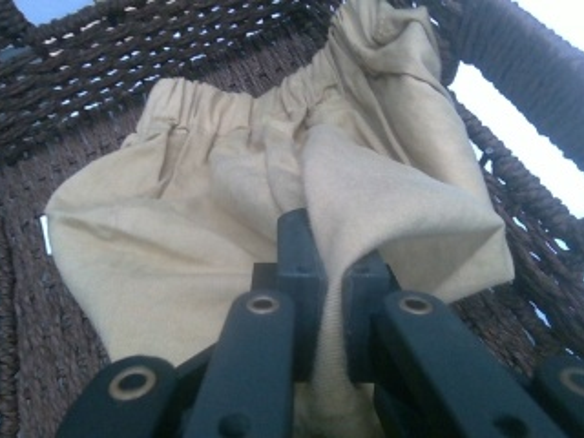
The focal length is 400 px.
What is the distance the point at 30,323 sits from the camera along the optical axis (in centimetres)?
21.3

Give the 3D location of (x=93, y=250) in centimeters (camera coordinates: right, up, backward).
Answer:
(-7.4, -1.2, -14.4)

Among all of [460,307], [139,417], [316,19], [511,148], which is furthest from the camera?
[316,19]

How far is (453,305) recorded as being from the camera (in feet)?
0.648

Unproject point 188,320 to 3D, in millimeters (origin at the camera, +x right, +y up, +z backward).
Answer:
(-32, -31, -122)

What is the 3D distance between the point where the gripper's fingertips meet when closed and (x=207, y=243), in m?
0.046

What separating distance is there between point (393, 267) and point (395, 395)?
0.039 meters

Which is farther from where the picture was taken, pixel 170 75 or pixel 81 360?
pixel 170 75

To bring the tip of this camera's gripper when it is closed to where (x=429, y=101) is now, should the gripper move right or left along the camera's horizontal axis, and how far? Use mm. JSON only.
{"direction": "right", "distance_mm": 42}

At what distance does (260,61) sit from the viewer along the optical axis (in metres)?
0.277

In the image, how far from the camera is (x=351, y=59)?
6.74 inches

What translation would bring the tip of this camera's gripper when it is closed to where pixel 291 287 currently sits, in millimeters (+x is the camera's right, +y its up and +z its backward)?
(-5, -6, 34)

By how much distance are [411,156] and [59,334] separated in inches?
7.88

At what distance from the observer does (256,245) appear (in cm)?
14.3

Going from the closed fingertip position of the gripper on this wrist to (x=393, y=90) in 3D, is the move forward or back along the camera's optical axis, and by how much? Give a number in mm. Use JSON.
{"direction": "forward", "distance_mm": 34}

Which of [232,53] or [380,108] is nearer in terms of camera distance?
[380,108]

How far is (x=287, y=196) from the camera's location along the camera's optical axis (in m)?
0.131

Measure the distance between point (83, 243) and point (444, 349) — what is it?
133 millimetres

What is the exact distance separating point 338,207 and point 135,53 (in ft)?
0.717

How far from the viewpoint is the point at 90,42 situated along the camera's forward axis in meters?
0.233

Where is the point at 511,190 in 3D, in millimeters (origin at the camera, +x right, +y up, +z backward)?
(91, 12, -166)

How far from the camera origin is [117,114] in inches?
10.64

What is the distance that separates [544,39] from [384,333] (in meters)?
0.114

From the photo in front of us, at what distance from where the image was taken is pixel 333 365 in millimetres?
81

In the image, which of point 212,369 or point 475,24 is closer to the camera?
point 212,369

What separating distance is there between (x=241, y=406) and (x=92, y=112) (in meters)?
0.274

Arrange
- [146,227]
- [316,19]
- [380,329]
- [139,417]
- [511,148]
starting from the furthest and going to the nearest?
[316,19], [511,148], [146,227], [380,329], [139,417]
